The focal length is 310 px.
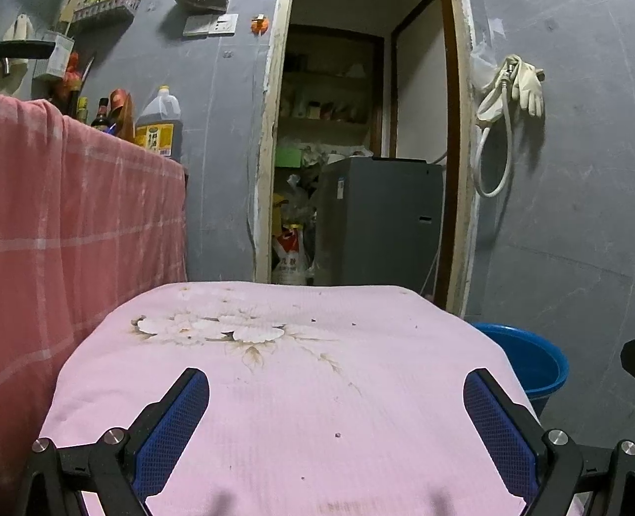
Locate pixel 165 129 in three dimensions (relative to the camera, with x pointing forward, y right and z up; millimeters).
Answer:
(695, -409, 351)

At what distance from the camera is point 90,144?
0.894 ft

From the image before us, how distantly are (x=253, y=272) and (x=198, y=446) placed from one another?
765 millimetres

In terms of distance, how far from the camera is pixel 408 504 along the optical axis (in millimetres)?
106

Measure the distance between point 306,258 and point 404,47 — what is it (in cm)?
164.6

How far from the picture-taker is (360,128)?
83.87 inches

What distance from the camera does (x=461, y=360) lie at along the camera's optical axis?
251 mm

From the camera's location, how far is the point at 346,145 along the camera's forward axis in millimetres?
2150

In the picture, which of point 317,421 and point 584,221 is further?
point 584,221

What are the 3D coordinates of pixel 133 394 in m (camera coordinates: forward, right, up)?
(0.178, -0.138, -0.097)

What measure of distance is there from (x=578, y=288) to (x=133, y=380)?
974 millimetres

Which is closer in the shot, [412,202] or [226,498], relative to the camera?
[226,498]

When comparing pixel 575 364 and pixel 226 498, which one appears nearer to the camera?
pixel 226 498

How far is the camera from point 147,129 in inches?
26.78

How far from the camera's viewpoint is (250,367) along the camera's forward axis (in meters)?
0.224

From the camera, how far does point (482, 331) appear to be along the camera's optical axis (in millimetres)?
553

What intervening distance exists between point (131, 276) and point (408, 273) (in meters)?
1.216
